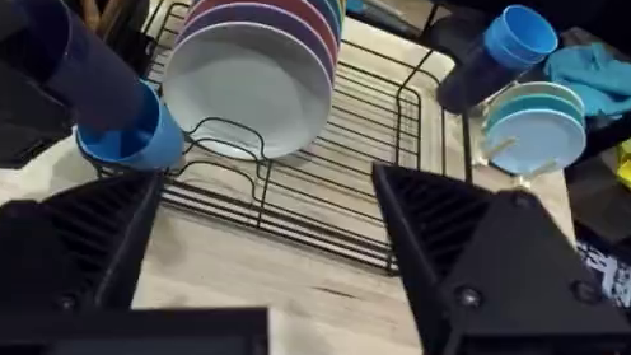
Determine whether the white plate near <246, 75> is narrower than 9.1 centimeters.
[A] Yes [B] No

[B] No

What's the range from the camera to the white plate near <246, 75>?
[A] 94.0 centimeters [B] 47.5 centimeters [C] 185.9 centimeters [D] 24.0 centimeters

[B] 47.5 centimeters

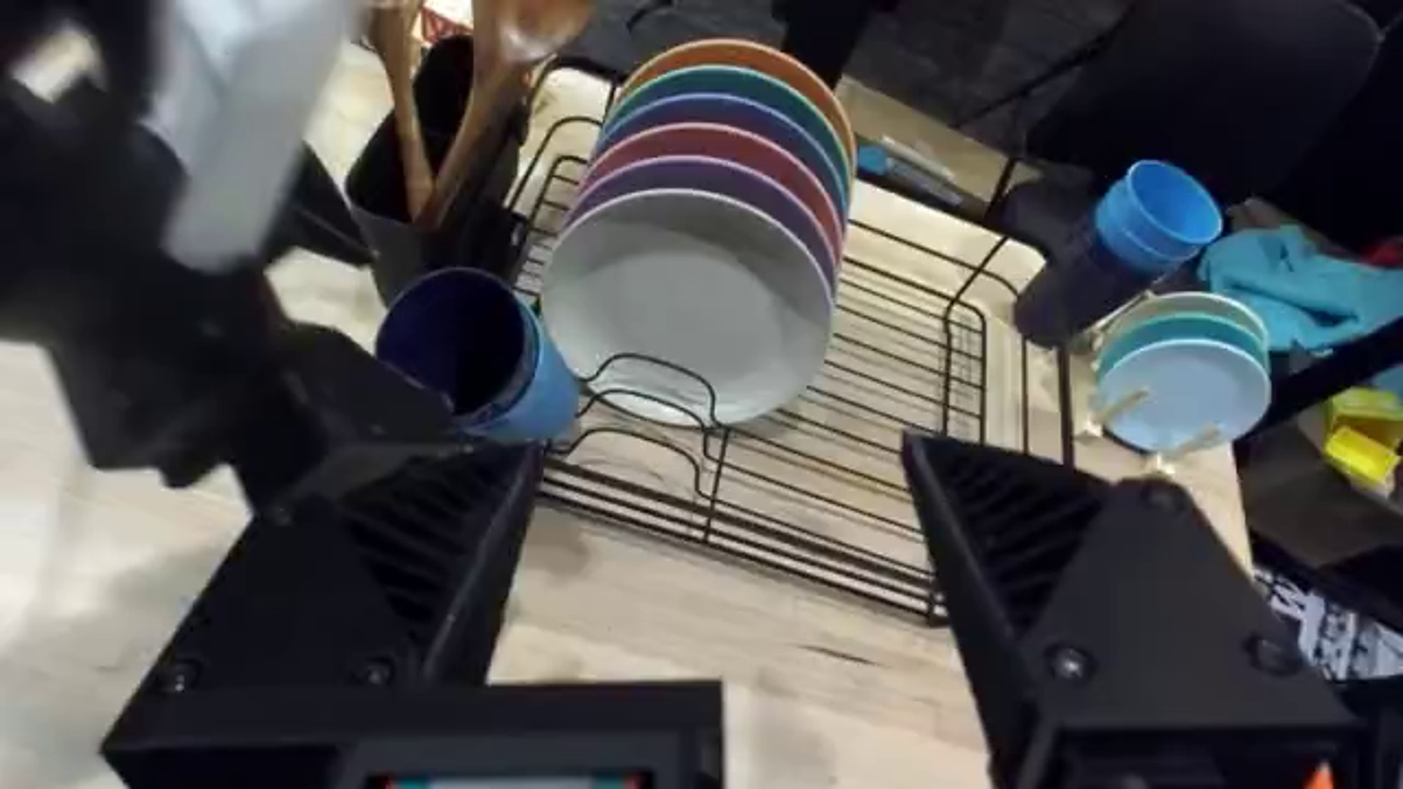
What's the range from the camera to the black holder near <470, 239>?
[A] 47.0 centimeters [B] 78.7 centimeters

[A] 47.0 centimeters

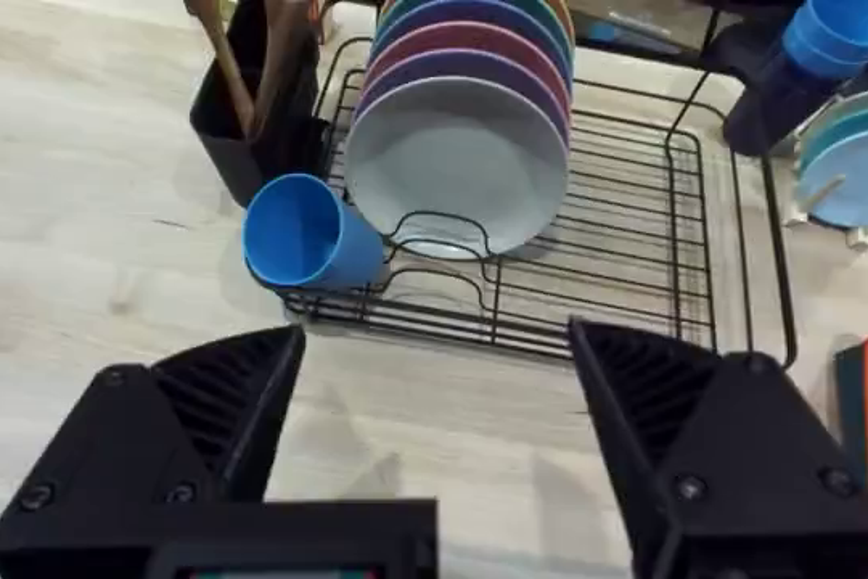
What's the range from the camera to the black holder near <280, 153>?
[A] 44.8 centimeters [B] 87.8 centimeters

[A] 44.8 centimeters

